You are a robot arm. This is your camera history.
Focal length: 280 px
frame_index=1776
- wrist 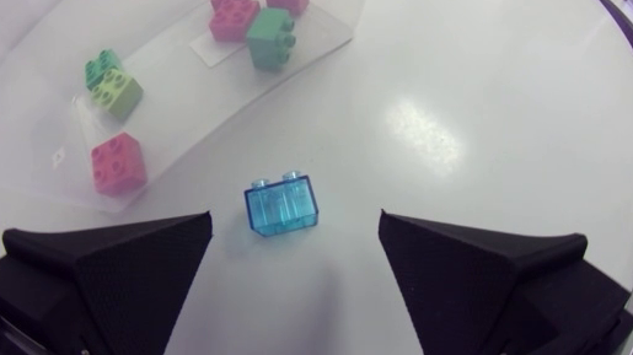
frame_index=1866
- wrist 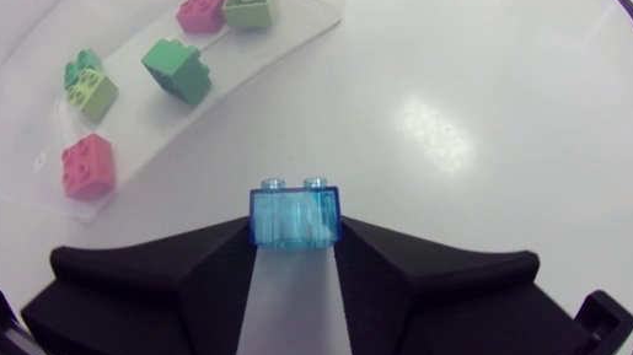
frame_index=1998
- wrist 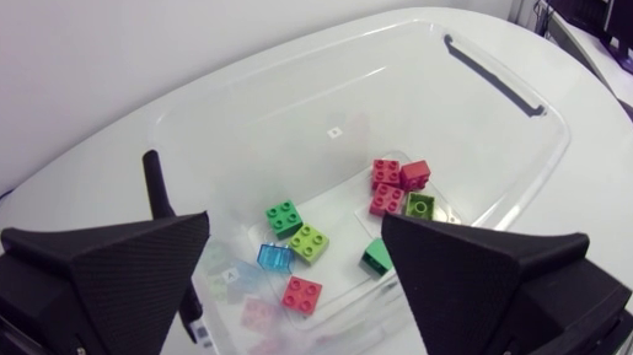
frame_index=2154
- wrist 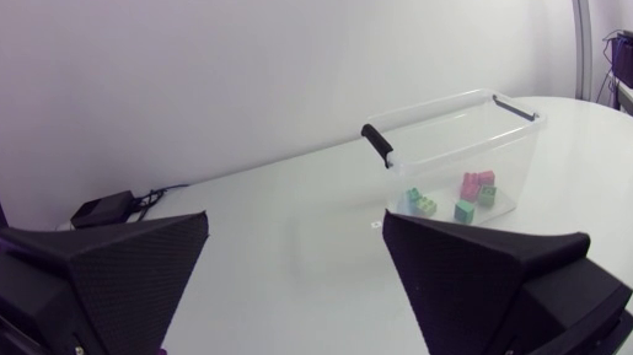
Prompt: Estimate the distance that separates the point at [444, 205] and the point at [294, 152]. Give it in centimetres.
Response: That's roughly 52.8 cm.

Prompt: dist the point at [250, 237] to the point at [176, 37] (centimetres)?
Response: Somewhere around 54.4 cm.

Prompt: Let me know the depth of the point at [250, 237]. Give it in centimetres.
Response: Depth: 54.5 cm.

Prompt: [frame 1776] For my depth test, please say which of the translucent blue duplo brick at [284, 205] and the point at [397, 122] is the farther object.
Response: Farther: the point at [397, 122]

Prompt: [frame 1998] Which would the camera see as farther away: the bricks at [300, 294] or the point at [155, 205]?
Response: My answer is the bricks at [300, 294].

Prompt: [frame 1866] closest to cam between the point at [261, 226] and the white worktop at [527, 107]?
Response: The point at [261, 226], it seems.

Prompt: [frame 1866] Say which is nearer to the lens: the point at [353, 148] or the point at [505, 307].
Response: I'd say the point at [505, 307].

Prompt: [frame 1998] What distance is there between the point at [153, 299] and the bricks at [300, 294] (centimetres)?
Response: I get 20.4 cm.

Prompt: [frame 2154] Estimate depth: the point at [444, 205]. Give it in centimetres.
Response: 37.3 cm from the camera.

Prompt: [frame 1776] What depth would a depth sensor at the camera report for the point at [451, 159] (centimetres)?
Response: I'd estimate 16.6 cm.

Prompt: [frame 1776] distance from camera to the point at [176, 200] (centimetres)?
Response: The depth is 15.6 cm.

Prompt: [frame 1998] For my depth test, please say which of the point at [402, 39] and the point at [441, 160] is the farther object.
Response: The more distant is the point at [441, 160].

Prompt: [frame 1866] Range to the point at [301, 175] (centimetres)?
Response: Roughly 13.6 cm from the viewpoint.

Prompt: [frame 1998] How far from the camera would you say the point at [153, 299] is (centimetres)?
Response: Estimated at 6.3 cm.

